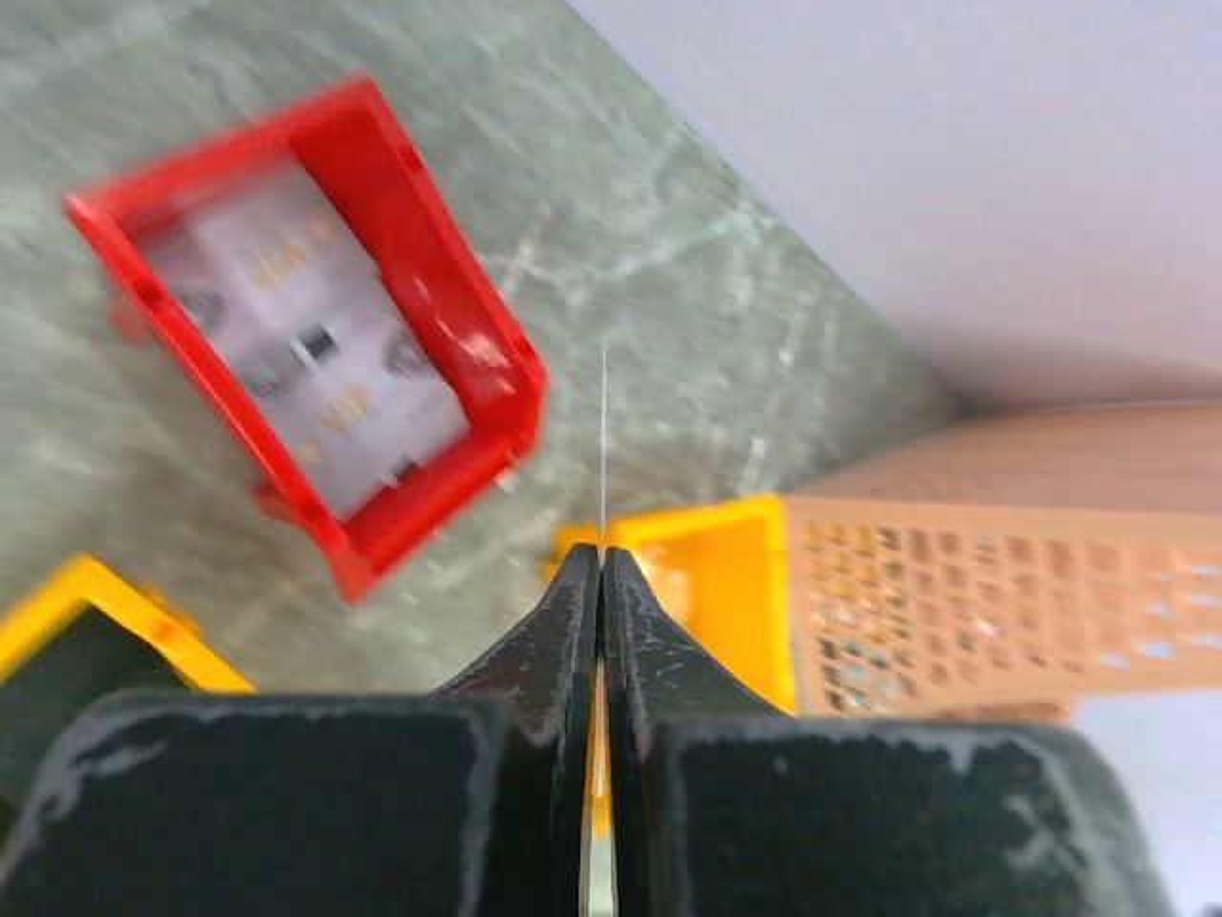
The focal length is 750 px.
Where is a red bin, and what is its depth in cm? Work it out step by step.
Position in the image: (346, 138)
Endpoints: (211, 142), (438, 526)
Apparent size = √((438 - 211)² + (526 - 142)²) = 446 px
Actual size ≈ 17.4 cm
Distance = focal length × actual size / apparent size = 750 × 17.4 / 446 = 29.3 cm
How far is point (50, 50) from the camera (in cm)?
28.7
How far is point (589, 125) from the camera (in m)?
0.445
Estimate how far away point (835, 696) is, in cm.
54.7
